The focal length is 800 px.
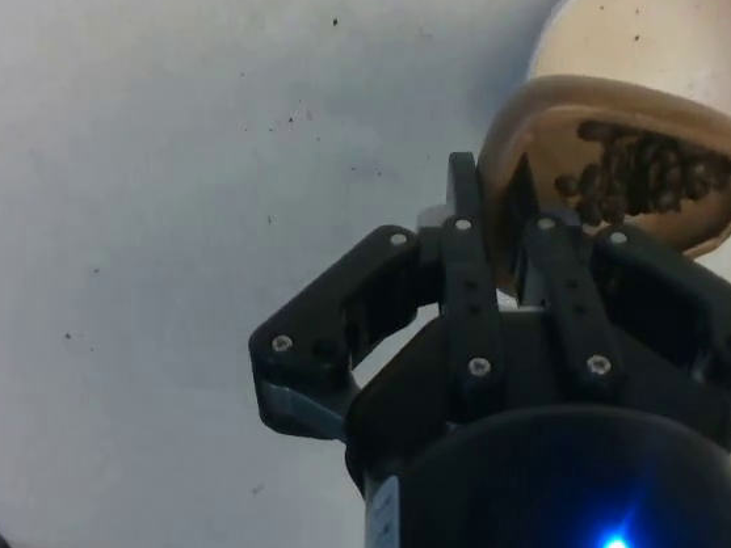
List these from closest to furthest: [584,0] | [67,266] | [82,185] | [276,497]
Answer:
[584,0], [82,185], [67,266], [276,497]

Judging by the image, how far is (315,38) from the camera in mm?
396

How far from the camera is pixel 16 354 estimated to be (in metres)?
0.538

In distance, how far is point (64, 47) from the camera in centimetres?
40.7

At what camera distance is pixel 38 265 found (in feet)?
1.612

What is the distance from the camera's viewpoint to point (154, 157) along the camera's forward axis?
0.441 m

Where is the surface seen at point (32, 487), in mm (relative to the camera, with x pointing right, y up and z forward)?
(-257, -165, 624)

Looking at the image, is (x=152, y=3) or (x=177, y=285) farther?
(x=177, y=285)

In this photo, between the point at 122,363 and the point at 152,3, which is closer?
the point at 152,3

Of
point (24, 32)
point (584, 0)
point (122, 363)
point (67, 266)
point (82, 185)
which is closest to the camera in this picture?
point (584, 0)

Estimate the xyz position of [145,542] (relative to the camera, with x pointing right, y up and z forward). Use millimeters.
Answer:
(-182, -222, 662)

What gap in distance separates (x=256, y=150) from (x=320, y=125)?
0.039m

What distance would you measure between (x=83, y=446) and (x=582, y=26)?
0.448 metres

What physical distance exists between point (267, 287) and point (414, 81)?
0.525 ft

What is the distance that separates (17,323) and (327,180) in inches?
9.15

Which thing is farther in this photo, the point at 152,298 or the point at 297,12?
the point at 152,298

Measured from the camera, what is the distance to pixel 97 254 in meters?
0.484

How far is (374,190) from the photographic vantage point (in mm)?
445

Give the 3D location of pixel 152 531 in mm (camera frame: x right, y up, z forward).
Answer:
(-173, -210, 652)

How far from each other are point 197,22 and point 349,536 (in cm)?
42.1

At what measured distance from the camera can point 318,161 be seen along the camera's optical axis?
0.436m

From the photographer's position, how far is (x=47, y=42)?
406 millimetres

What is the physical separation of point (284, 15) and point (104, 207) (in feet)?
0.518
